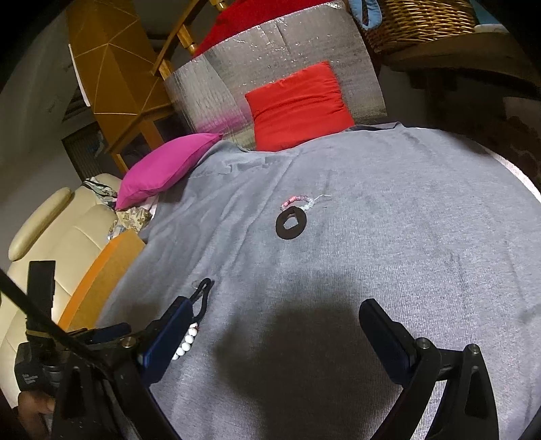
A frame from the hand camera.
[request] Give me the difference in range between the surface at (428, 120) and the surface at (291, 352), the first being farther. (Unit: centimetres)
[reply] 50.1 centimetres.
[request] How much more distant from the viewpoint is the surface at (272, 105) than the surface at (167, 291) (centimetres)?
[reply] 45.6 centimetres.
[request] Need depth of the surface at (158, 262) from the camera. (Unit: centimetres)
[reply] 38.1 centimetres.
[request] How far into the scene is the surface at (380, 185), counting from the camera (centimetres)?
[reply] 26.9 centimetres.
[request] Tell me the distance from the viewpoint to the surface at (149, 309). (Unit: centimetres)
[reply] 27.1 centimetres.
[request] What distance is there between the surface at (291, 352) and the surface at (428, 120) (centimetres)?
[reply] 107.8 centimetres.
